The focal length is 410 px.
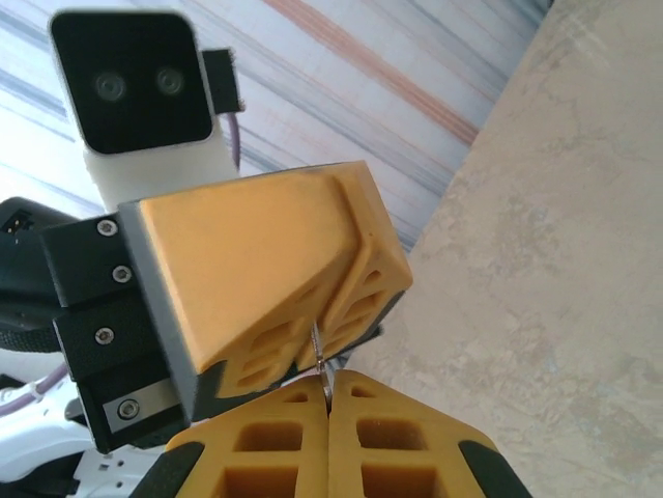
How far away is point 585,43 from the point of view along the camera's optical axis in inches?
21.29

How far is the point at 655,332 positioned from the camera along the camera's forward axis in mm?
321

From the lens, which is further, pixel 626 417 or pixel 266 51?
pixel 266 51

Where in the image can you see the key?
(319,358)

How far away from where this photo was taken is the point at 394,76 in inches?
26.75

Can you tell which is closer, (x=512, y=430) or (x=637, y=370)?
(x=637, y=370)

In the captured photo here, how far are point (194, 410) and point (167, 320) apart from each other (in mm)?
24

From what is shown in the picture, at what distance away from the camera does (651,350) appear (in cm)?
31.8

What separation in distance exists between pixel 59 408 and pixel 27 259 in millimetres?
150

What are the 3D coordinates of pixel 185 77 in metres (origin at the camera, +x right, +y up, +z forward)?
(-0.048, 0.057, 0.136)

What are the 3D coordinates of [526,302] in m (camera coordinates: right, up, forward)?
(0.214, -0.061, 0.440)

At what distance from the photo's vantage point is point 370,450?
0.204 ft

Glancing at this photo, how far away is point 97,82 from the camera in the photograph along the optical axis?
0.397 feet

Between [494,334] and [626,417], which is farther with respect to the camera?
[494,334]

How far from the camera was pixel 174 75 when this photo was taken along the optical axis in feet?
0.439

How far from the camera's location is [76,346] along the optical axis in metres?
0.113

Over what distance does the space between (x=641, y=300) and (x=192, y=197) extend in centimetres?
39.6

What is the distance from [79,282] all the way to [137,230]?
0.050 meters
